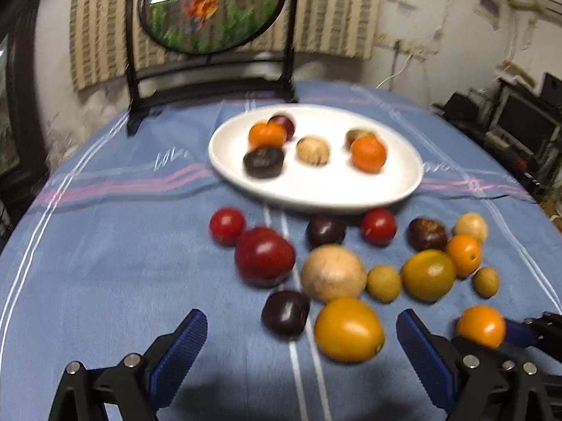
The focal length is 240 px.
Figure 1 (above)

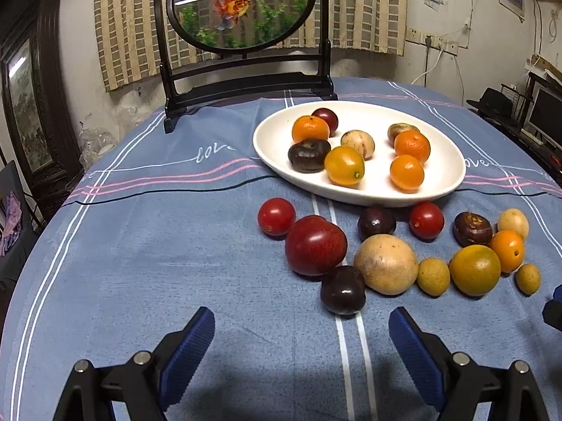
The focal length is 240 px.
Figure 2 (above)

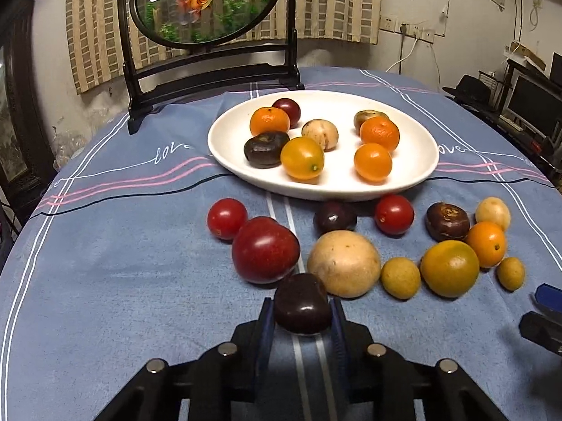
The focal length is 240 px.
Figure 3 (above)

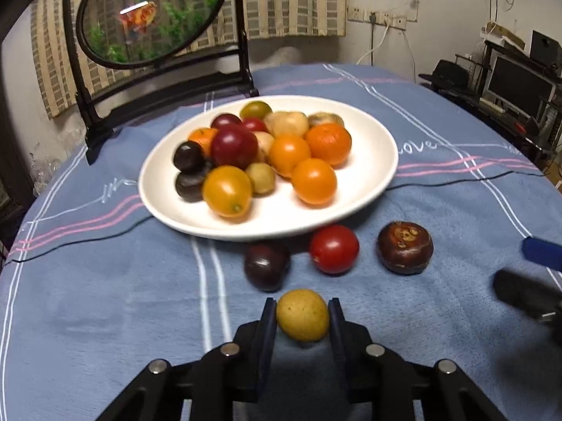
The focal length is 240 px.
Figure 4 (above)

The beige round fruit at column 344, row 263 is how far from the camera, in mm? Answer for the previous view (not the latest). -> The range from the camera to the beige round fruit at column 344, row 263 is 132 millimetres.
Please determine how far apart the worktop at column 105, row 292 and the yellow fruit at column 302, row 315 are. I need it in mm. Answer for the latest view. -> The direct distance between the worktop at column 105, row 292 and the yellow fruit at column 302, row 315 works out to 165 millimetres.
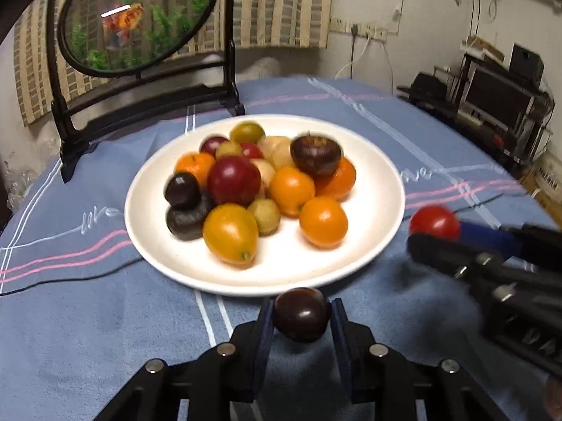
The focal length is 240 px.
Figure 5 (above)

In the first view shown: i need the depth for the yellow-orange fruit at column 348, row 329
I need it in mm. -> From where the picture was taken, the yellow-orange fruit at column 348, row 329 is about 119 millimetres away.
